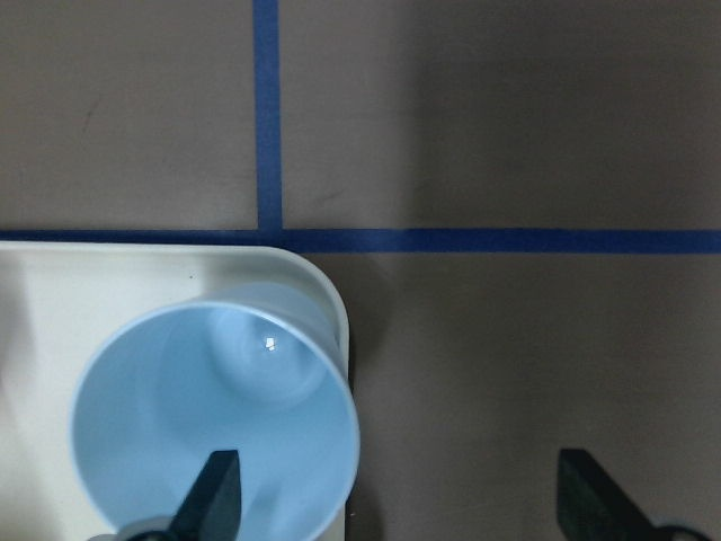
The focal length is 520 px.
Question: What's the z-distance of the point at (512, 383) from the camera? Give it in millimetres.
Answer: Looks like 225 mm.

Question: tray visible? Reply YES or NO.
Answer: YES

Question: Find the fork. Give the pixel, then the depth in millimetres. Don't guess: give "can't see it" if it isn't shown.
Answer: can't see it

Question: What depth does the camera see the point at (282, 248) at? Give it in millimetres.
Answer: Estimated at 214 mm.

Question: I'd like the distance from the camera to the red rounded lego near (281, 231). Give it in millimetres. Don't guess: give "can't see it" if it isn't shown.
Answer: can't see it

